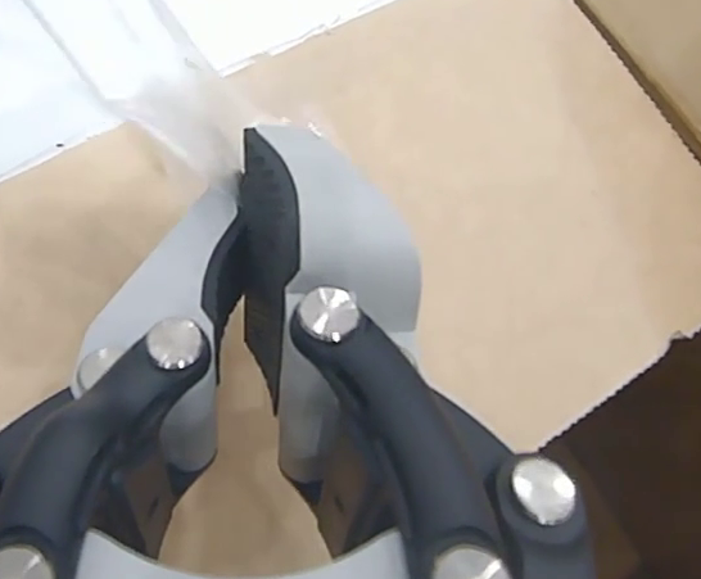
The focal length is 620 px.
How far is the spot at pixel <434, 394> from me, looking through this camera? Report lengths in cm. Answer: 9
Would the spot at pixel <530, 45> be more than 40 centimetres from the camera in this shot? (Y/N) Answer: N
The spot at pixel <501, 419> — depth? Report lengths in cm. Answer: 16
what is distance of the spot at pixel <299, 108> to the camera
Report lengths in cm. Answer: 16
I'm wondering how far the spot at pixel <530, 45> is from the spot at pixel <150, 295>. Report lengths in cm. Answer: 14
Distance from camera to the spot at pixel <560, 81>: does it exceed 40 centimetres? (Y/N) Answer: N
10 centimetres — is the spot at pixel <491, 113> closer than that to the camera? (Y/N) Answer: N
